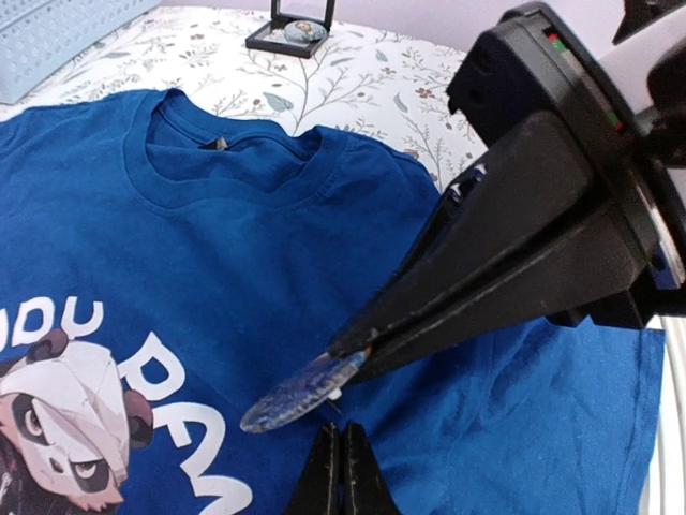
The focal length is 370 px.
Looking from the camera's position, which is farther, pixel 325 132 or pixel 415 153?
pixel 415 153

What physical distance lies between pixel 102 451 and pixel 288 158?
7.32 inches

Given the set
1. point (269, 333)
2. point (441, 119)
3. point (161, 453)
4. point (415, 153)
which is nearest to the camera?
point (161, 453)

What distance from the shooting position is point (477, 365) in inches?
5.85

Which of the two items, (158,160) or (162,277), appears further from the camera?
(158,160)

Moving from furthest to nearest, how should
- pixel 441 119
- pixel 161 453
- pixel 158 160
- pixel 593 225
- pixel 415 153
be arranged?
pixel 441 119
pixel 415 153
pixel 158 160
pixel 161 453
pixel 593 225

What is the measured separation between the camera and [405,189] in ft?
0.678

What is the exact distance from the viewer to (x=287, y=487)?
0.403ft

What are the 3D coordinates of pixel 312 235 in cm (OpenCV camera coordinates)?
(-1.4, -0.9, 18.9)

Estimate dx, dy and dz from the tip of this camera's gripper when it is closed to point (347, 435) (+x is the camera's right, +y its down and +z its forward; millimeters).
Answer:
(2, -6, -10)

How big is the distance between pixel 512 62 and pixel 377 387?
12.7cm

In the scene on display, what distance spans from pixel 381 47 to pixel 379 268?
289 mm

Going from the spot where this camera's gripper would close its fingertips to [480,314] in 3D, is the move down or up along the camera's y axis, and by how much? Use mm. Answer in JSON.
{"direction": "up", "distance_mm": 38}

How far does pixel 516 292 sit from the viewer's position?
7.4cm

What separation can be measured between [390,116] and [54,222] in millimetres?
252

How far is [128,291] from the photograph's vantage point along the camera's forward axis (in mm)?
159

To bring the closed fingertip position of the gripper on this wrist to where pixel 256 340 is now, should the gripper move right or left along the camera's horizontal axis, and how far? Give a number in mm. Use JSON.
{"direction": "left", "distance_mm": 37}

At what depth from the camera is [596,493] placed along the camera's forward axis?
126 mm

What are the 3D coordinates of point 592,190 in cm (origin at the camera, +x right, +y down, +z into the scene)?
(6.0, -1.5, 7.2)

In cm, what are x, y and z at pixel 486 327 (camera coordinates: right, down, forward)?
(3.4, 1.7, 7.8)

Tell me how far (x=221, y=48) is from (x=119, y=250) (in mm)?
250

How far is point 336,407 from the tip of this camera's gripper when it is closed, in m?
0.048

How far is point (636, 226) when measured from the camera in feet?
0.220

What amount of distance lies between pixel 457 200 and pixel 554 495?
5.78 inches

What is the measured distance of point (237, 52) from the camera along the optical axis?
313 mm

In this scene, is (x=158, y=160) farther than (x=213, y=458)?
Yes

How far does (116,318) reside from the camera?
0.150m
